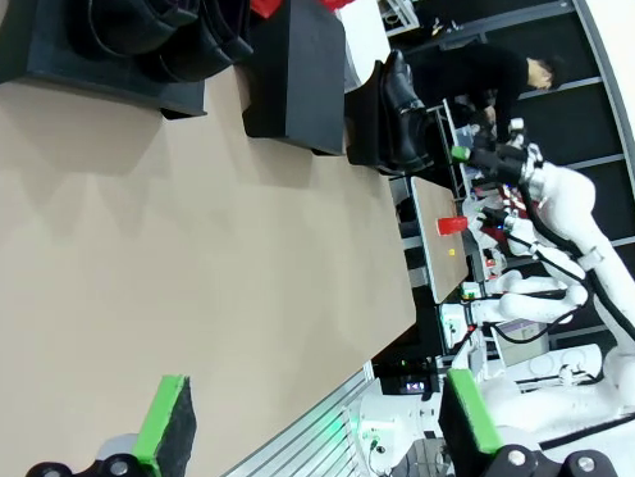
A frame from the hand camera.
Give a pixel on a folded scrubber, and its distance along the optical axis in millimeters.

I can't spot any folded scrubber.

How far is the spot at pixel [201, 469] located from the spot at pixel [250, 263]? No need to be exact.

Approximately 297mm.

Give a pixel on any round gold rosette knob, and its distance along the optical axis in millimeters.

I can't see the round gold rosette knob here.

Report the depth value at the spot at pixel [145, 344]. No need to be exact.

The spot at pixel [145, 344] sits about 416mm away.

